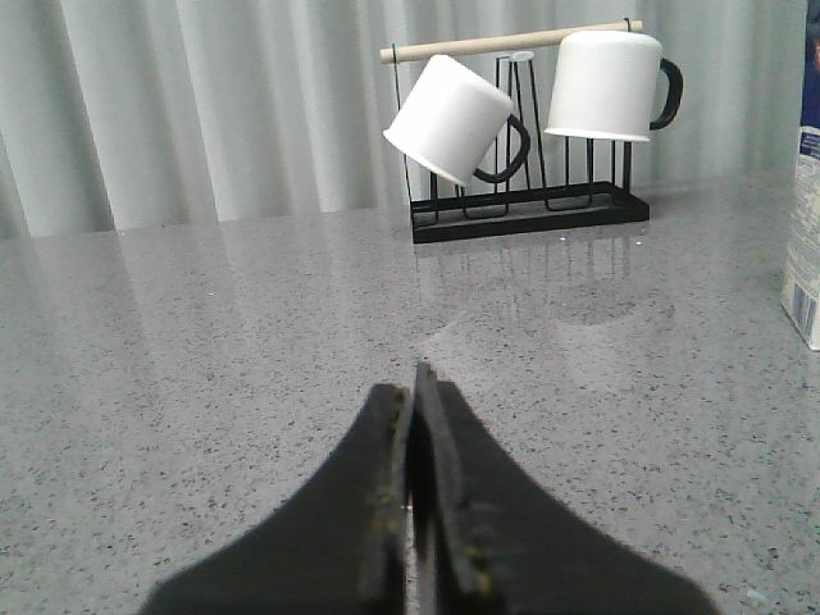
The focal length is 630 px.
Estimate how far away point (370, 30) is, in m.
0.733
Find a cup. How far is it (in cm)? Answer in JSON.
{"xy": [607, 69], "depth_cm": 53.2}
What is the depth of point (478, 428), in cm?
9.8
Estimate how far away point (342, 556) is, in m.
0.063
